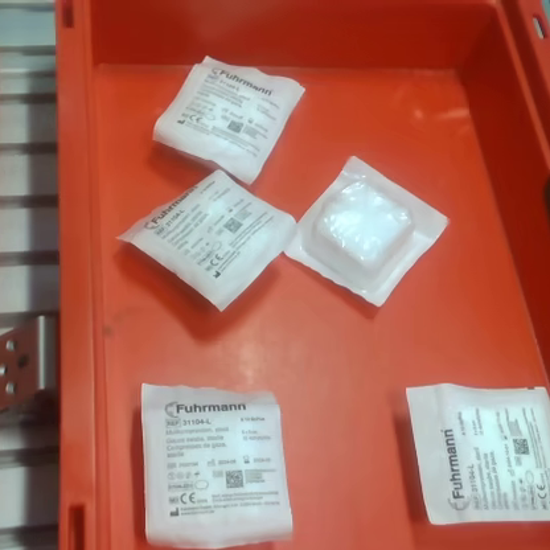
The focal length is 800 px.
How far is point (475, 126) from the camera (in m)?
0.55
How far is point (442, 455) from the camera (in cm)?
41.6
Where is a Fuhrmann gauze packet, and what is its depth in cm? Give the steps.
Pixel: (216, 462)
Opposite edges: (214, 389), (219, 548)
Size in the image = √((219 - 214)² + (548 - 389)²) = 159 px
Actual size ≈ 8.0 cm
Distance = focal length × actual size / size in the image = 800 × 8.0 / 159 = 40.3 cm
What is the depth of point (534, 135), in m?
0.49
